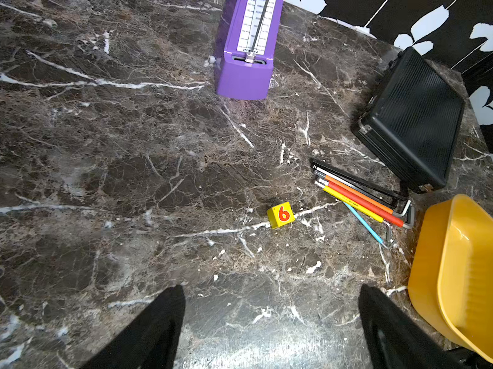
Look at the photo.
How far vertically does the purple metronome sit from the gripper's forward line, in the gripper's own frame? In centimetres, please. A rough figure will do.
Up 14 centimetres.

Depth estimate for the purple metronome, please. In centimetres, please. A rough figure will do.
~27 centimetres.

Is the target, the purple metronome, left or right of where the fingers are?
Left.

